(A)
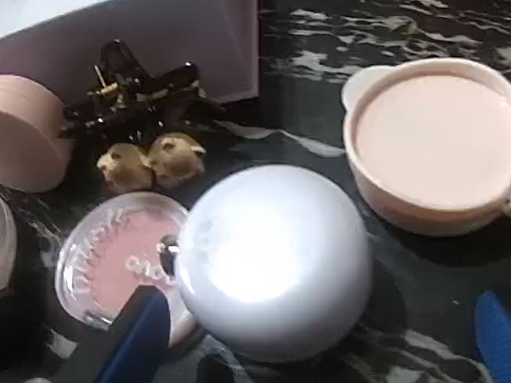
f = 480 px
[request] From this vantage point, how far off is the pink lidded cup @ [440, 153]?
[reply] The pink lidded cup @ [440, 153] sits about 139 mm away.
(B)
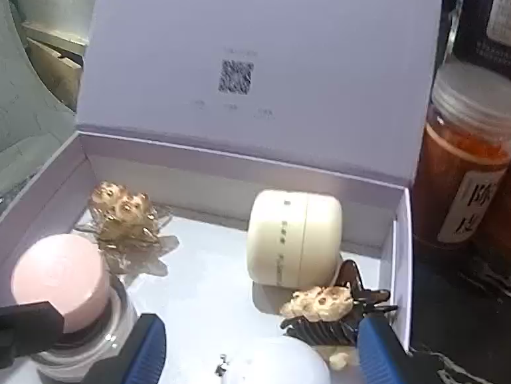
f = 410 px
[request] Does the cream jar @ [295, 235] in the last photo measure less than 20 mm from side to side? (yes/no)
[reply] no
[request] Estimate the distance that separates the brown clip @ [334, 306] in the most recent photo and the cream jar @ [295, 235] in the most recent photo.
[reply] I'd say 44 mm.
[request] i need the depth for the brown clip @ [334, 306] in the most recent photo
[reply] Approximately 175 mm.
